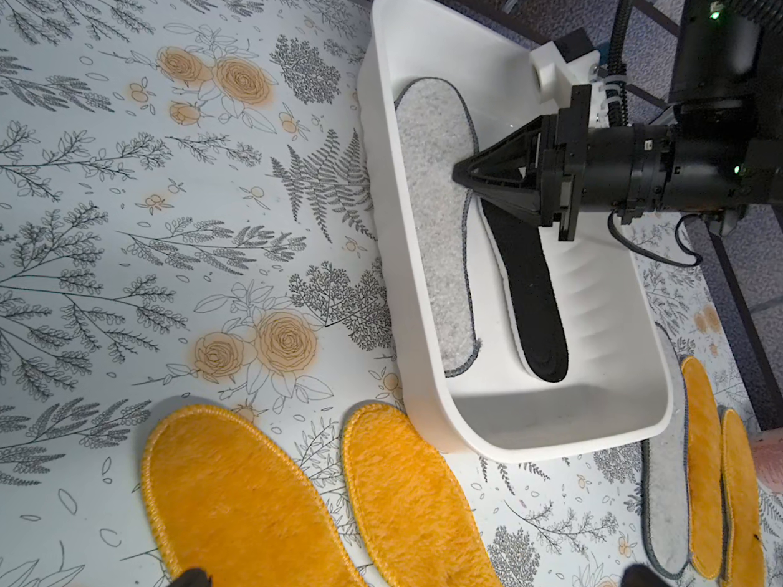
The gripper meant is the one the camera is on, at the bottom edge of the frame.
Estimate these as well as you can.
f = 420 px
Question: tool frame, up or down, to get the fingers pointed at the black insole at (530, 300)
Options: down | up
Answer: down

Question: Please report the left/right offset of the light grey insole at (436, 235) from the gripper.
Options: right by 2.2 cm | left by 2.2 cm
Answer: right by 2.2 cm

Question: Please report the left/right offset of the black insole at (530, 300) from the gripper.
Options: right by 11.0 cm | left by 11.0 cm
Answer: right by 11.0 cm

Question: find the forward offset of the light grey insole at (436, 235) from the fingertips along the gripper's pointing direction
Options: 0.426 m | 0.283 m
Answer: 0.283 m

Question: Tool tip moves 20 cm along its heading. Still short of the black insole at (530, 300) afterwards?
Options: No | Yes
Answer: Yes

